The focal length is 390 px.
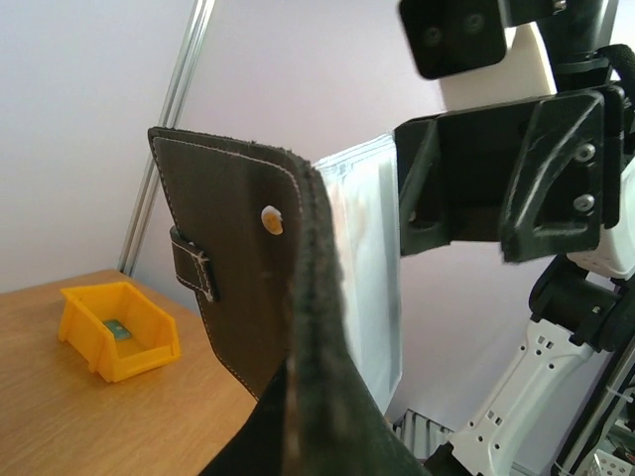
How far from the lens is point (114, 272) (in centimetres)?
89.8

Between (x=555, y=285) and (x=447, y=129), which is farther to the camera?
(x=555, y=285)

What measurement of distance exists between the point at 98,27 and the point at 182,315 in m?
0.557

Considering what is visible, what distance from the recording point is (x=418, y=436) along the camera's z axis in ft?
2.382

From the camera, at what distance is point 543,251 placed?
5.61 inches

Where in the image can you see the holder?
[238, 268]

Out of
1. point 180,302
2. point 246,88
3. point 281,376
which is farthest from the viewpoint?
point 180,302

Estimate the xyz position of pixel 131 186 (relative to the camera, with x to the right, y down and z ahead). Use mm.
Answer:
(-410, -108, 866)

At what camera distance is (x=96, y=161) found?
0.752 meters

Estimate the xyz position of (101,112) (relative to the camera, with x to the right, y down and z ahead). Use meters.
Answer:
(-0.396, -0.228, 0.716)

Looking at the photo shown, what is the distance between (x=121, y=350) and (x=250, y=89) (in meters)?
0.563

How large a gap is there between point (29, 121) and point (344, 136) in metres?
0.537

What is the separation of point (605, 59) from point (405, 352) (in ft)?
2.166

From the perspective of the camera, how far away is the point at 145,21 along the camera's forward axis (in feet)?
2.365

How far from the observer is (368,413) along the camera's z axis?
0.212 ft

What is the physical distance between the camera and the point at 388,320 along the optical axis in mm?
129

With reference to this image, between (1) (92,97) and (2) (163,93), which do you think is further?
(2) (163,93)

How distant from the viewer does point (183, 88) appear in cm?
84.9
